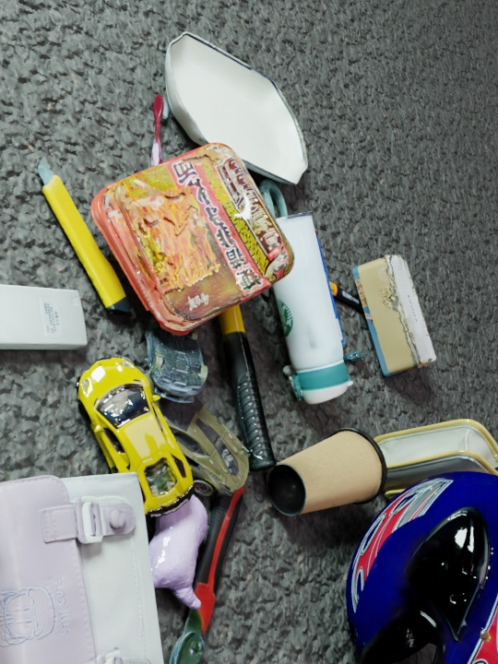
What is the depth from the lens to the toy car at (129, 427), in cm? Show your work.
Opposite edges: (100, 359), (169, 512)
Actual span parallel to the image plane ≈ 15.4 cm
Span in pixels = √((169 − 100)² + (512 − 359)²) = 168 px
Focal length ≈ 850 px
Depth = focal length × actual span / span in pixels = 850 × 15.4 / 168 = 77.9 cm
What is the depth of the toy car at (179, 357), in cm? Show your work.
Opposite edges: (151, 322), (191, 402)
Actual span parallel to the image plane ≈ 8.9 cm
Span in pixels = √((191 − 151)² + (402 − 322)²) = 89 px
Depth = focal length × actual span / span in pixels = 850 × 8.9 / 89 = 85.0 cm
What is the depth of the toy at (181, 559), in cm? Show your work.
Opposite edges: (195, 495), (186, 606)
Actual span parallel to the image plane ≈ 10.5 cm
Span in pixels = √((195 − 186)² + (606 − 495)²) = 111 px
Depth = focal length × actual span / span in pixels = 850 × 10.5 / 111 = 80.4 cm
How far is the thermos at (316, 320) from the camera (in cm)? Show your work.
Opposite edges: (287, 215), (325, 402)
Actual span parallel to the image plane ≈ 22.8 cm
Span in pixels = √((325 − 287)² + (402 − 215)²) = 191 px
Depth = focal length × actual span / span in pixels = 850 × 22.8 / 191 = 101.5 cm
